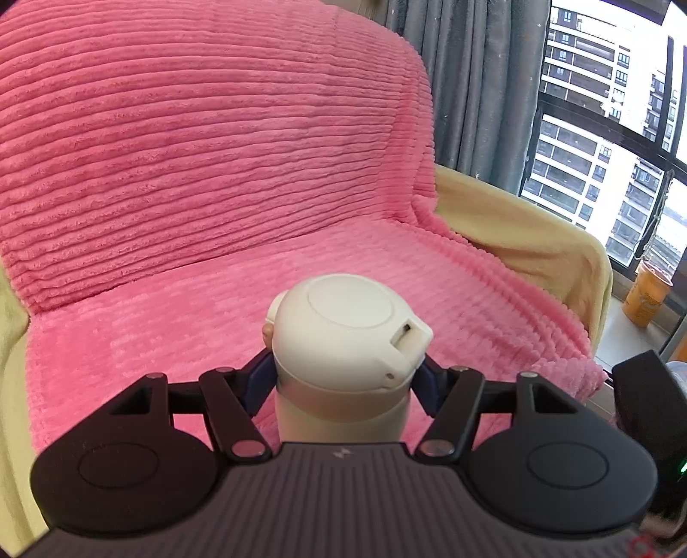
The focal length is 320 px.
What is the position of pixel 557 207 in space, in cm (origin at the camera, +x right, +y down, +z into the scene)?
(159.8, -60.9, 198.4)

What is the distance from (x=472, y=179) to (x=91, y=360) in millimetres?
779

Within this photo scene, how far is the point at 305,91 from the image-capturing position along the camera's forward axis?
42.9cm

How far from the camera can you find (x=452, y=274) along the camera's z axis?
57.4 cm

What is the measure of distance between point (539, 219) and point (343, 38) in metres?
0.512

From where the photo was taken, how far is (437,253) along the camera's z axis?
2.102 ft

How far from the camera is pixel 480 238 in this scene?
67.3cm

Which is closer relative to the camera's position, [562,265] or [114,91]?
[114,91]

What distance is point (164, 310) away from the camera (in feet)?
1.224

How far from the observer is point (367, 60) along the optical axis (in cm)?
48.7

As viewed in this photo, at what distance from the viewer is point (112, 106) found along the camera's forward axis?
251mm

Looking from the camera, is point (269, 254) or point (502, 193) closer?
point (269, 254)

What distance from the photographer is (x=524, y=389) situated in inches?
3.30

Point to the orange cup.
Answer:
[647, 294]

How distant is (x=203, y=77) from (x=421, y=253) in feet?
1.613

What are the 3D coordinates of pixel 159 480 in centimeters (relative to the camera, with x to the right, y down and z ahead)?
(-3.6, 3.7, 4.8)

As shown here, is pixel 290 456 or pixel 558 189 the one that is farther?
pixel 558 189
